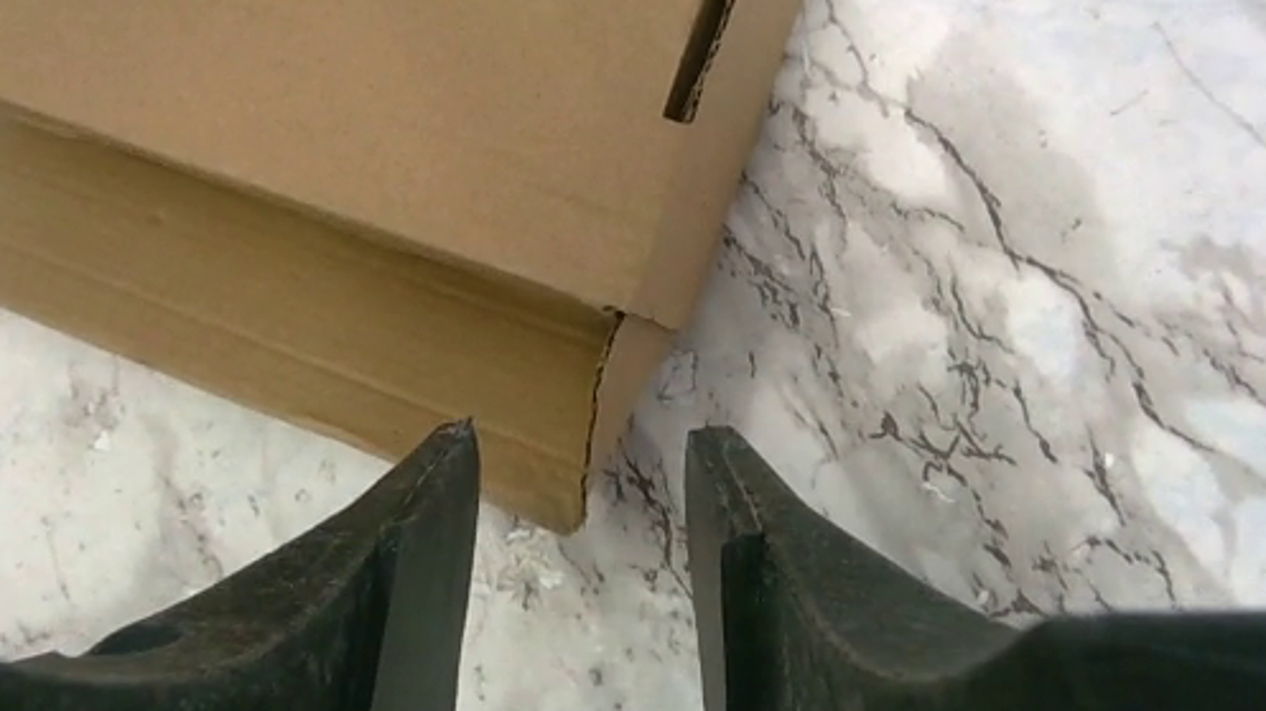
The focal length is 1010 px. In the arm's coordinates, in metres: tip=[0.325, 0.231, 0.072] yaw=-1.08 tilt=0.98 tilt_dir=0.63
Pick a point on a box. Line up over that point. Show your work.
Box: at (329, 47)
Going straight down, the gripper lands at: (616, 438)
Offset right in the image ≈ -0.044 m
Offset up in the image ≈ 0.066 m
Image right, in the arm's axes = (cos(yaw), sin(yaw)) = (cos(-1.08), sin(-1.08)) = (0.471, -0.882)
Image up, in the arm's axes = (-sin(yaw), cos(yaw)) = (0.882, 0.471)
Move = offset right × image right + offset up × image up = -0.044 × (0.471, -0.882) + 0.066 × (0.882, 0.471) = (0.037, 0.070) m
New position = tip + move = (0.325, 0.231) + (0.037, 0.070) = (0.362, 0.301) m
Length of the move = √(0.037² + 0.070²) = 0.079 m
Already lined up (within 0.02 m)? 0.079 ≥ 0.02, so no
